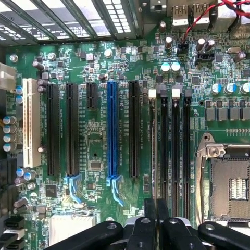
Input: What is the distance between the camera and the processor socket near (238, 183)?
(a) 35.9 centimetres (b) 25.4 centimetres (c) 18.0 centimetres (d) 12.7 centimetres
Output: c
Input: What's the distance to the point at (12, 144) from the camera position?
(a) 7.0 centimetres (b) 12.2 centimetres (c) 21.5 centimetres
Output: c
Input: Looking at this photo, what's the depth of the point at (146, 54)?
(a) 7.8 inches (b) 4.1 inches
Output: a
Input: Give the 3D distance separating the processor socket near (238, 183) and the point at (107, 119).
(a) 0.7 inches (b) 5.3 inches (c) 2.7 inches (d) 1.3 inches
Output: b
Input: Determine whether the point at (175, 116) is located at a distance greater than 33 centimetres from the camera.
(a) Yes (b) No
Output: b
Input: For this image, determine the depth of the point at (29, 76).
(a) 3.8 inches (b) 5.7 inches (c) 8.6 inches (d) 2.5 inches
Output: c
